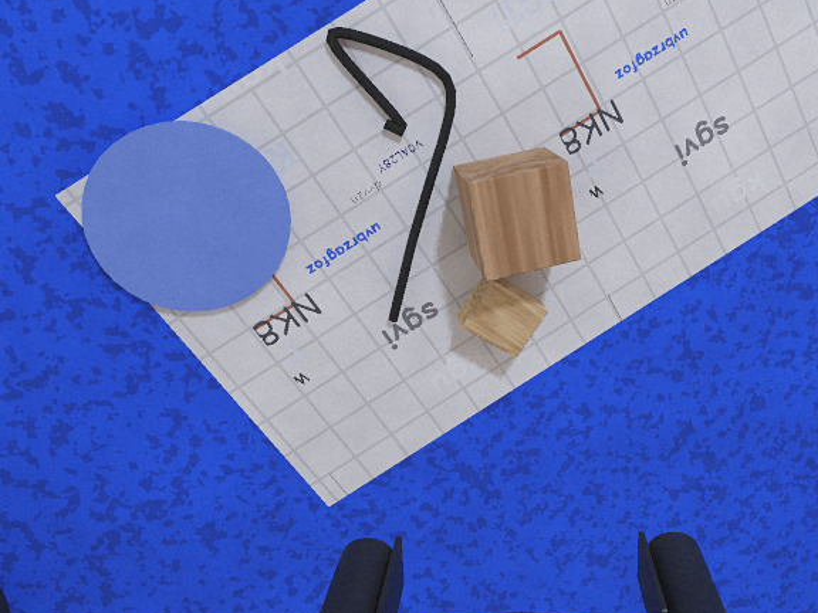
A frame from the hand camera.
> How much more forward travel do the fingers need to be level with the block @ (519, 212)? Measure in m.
0.218
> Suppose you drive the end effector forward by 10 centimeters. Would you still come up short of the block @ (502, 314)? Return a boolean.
true
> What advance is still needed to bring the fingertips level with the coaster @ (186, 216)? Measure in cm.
22.3
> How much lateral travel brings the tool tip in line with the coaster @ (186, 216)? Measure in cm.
left by 15.4
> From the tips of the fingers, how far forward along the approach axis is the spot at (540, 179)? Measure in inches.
8.6
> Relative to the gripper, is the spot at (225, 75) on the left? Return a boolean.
true
